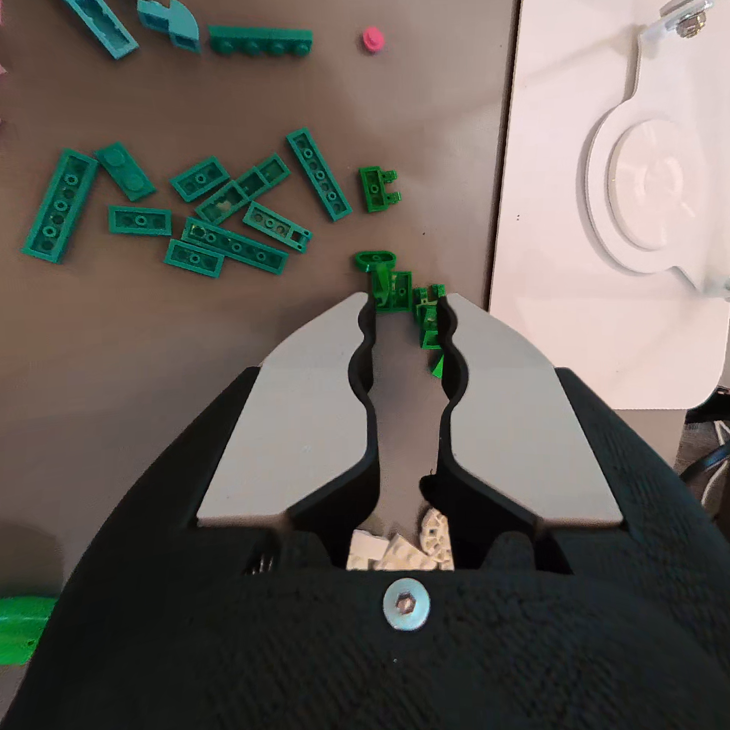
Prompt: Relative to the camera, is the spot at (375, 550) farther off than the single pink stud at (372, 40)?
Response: Yes

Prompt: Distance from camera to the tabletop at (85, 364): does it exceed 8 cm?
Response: Yes

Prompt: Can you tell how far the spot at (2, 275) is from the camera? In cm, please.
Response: 12.6 cm

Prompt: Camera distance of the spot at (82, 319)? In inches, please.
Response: 5.2 in

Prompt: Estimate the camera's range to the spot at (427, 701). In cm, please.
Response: 4.6 cm

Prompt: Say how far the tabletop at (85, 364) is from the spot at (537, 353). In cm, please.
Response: 13.4 cm

